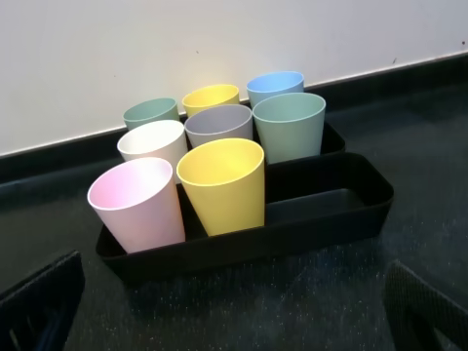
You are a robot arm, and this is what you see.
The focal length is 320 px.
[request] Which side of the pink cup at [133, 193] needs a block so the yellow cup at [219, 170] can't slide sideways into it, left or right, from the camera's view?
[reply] right
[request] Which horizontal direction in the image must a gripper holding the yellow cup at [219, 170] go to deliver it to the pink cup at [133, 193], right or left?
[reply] left
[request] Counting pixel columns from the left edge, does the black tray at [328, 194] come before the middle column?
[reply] no
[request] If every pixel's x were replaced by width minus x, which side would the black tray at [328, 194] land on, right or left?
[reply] left
